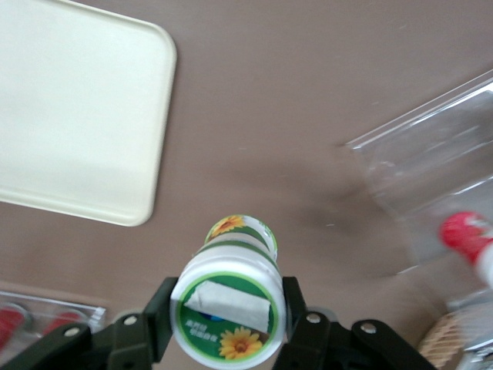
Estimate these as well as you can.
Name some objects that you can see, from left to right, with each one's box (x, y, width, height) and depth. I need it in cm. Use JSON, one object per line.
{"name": "white tray", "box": [0, 0, 176, 226], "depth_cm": 37.5}
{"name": "clear plastic bin", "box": [0, 291, 106, 74], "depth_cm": 45.7}
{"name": "red white bottle", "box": [43, 309, 45, 26], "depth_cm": 45.3}
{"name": "clear plastic bin", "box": [348, 71, 145, 193], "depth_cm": 42.1}
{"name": "red white bottle", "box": [440, 211, 53, 77], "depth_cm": 31.6}

